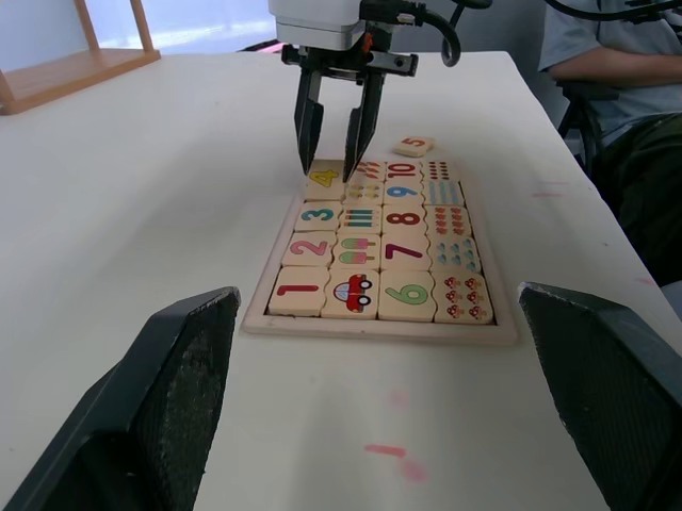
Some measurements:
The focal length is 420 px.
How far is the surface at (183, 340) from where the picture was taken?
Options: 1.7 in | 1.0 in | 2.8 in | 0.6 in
2.8 in

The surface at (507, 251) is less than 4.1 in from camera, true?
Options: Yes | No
No

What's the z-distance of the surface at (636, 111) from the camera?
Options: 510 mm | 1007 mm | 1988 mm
1007 mm

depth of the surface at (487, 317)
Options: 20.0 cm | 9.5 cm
20.0 cm

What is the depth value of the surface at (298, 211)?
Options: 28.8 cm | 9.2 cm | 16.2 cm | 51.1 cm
28.8 cm

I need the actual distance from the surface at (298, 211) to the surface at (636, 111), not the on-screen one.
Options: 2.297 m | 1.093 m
1.093 m

